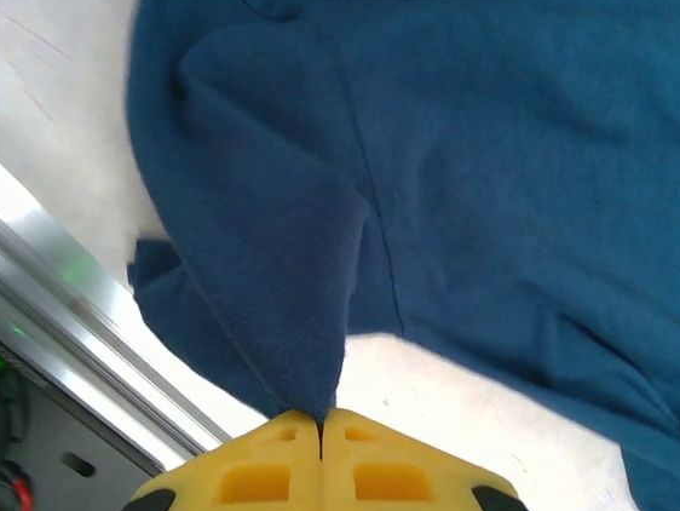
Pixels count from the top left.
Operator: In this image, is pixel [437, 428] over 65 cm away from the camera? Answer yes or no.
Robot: no
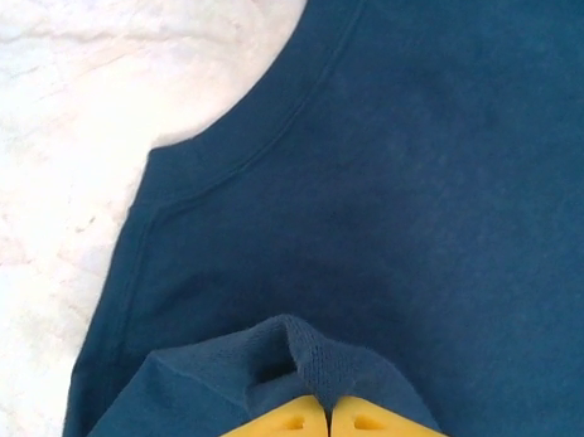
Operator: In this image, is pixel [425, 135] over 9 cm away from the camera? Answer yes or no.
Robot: yes
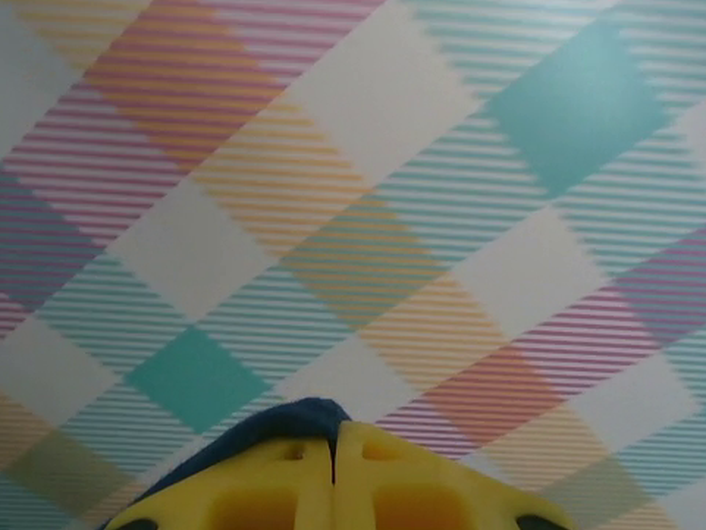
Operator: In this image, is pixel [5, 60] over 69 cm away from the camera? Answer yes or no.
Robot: no
